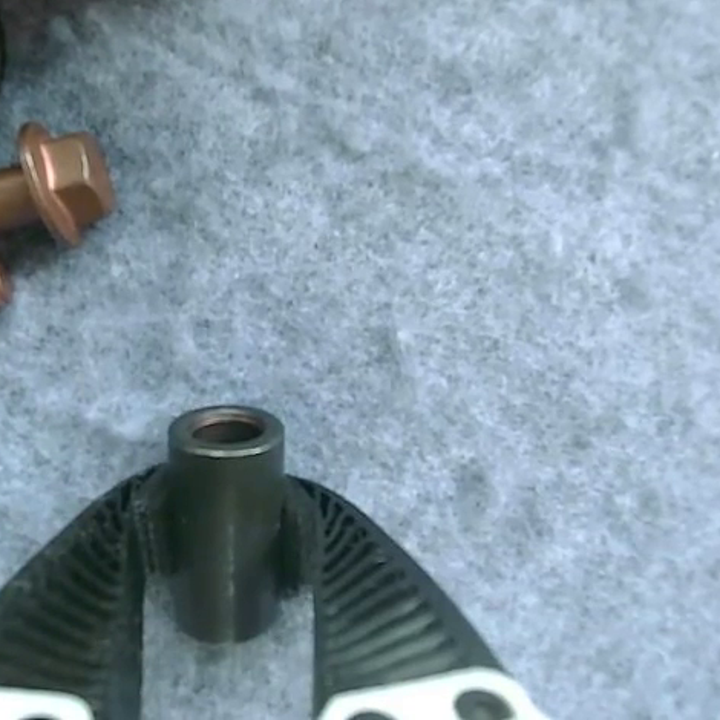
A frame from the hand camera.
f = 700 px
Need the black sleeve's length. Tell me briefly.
A ruler laid along the black sleeve would read about 37 millimeters.
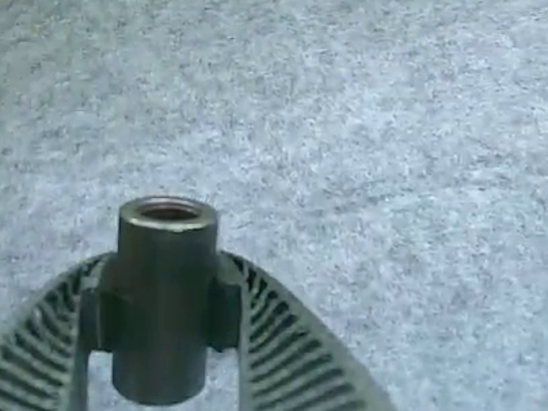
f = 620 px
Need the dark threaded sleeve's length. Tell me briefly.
A ruler laid along the dark threaded sleeve would read about 38 millimeters.
